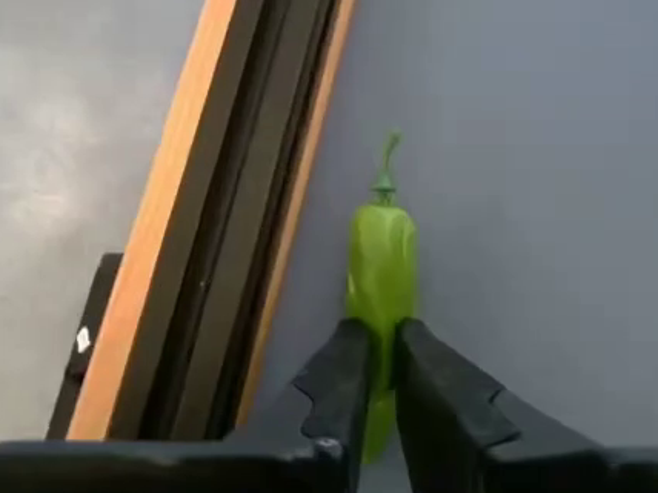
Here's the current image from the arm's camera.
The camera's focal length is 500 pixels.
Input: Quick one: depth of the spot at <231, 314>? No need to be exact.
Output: approximately 10 centimeters
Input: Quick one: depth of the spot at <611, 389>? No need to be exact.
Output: approximately 10 centimeters
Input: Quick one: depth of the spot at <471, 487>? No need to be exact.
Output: approximately 6 centimeters
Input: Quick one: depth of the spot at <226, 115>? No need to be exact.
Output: approximately 10 centimeters
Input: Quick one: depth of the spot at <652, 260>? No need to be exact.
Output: approximately 10 centimeters
